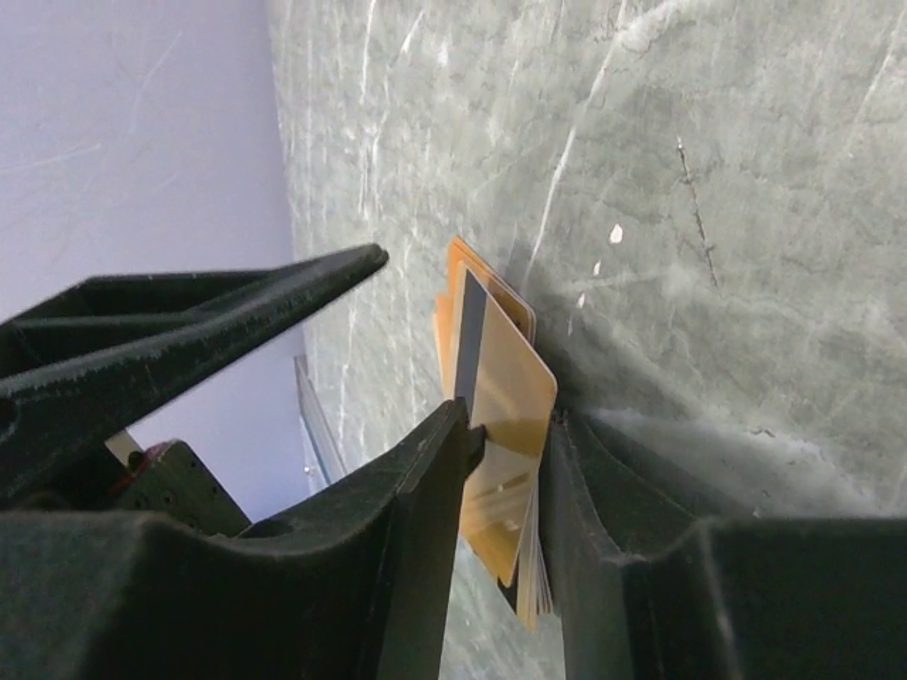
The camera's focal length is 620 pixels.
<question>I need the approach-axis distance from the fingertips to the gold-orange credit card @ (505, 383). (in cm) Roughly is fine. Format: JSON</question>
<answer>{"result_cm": 1}</answer>
